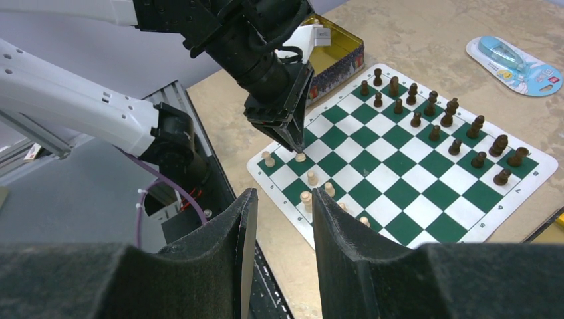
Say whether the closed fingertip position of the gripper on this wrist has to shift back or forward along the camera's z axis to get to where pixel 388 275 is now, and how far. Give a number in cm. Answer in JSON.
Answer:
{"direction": "back", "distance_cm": 10.4}

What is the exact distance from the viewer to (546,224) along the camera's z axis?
1.037ft

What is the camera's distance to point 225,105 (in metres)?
0.612

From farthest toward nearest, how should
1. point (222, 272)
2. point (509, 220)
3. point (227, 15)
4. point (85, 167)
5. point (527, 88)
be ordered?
point (85, 167)
point (527, 88)
point (509, 220)
point (227, 15)
point (222, 272)

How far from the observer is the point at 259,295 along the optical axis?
393 mm

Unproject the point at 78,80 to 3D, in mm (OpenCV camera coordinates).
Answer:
(-241, -96, 329)

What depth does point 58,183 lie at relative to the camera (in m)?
0.598

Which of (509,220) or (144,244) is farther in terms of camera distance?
(144,244)

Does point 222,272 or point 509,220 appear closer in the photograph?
point 222,272

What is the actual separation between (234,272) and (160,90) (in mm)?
704

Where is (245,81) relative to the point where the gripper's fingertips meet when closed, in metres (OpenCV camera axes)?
(-0.047, -0.112, 0.187)

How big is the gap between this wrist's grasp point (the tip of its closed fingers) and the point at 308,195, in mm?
275

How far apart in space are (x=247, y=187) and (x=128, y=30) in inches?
15.77

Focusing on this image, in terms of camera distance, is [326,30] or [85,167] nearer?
[326,30]

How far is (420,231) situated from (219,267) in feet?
1.257

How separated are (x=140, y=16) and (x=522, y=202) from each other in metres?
0.491

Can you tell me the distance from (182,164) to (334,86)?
0.313m

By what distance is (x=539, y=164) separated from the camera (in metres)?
0.396

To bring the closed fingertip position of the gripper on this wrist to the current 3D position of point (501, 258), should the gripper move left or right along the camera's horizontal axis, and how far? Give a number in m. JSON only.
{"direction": "right", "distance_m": 0.027}

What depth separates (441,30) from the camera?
1.898 ft

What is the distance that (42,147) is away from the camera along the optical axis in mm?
663

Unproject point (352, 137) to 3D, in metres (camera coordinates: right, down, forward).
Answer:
(0.111, -0.045, 0.491)

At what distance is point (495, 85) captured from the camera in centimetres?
48.2

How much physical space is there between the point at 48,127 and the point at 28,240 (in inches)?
9.45

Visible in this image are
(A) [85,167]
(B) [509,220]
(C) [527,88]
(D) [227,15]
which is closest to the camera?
(D) [227,15]

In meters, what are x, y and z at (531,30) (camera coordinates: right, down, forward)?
(0.448, -0.246, 0.526)

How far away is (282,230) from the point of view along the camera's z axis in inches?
17.23
